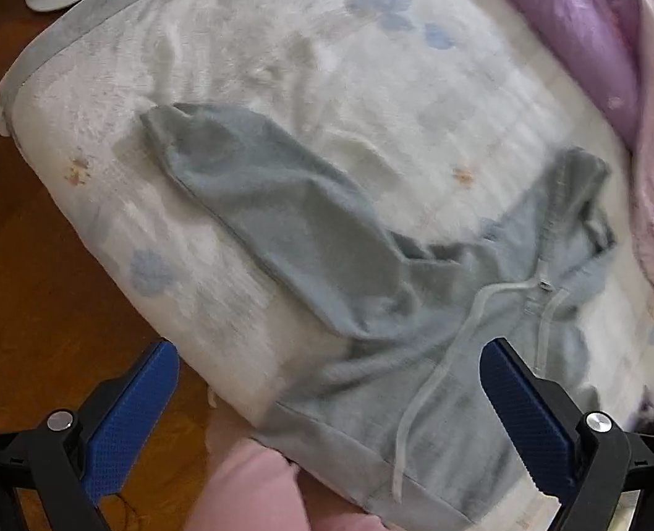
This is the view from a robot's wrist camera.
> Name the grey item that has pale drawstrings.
a hoodie
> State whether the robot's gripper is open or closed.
open
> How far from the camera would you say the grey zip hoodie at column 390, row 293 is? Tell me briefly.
47.5 centimeters, roughly.
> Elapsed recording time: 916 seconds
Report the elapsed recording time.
The elapsed recording time is 916 seconds.
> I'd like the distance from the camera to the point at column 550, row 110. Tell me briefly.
Close to 55.1 centimeters.
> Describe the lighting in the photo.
The scene is lit by soft, fairly even light with no harsh shadows.
